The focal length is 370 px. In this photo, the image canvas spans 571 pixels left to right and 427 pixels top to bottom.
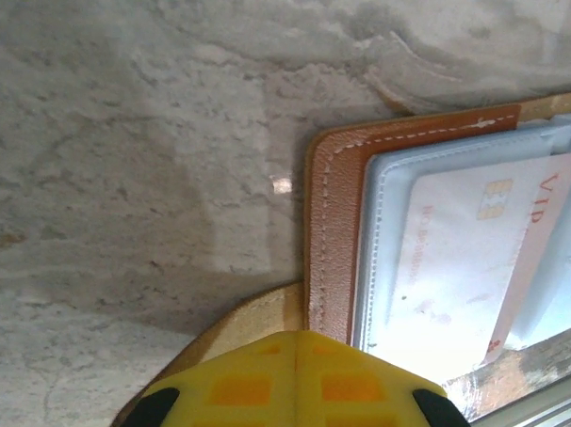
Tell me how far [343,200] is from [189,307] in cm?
4.5

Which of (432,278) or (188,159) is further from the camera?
(432,278)

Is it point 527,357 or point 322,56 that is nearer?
point 322,56

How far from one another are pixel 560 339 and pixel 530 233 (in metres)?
0.13

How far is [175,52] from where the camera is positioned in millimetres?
62

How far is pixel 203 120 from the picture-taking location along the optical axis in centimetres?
7.0

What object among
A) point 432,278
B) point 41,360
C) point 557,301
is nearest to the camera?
point 41,360

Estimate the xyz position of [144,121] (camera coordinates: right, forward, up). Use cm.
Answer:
(-2.5, 6.6, 1.6)

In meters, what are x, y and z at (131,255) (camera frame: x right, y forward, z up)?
(-0.032, 0.078, -0.009)

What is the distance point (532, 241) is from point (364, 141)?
6.9cm

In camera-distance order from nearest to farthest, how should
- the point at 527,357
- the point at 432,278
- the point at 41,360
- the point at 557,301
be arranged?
the point at 41,360 < the point at 432,278 < the point at 557,301 < the point at 527,357

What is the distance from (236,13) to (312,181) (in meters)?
0.04

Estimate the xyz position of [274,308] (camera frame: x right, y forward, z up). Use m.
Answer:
(-0.003, 0.097, -0.025)

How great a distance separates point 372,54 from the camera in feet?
0.25

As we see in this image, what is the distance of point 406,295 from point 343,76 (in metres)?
0.06

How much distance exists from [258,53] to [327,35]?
0.01m

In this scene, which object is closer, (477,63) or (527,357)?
(477,63)

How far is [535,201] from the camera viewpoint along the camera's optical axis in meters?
0.10

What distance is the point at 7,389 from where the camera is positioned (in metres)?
0.08

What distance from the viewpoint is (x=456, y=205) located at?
93 mm

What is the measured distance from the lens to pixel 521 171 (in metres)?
0.10

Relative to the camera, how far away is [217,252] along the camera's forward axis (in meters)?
0.09

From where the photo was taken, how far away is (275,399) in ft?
0.20
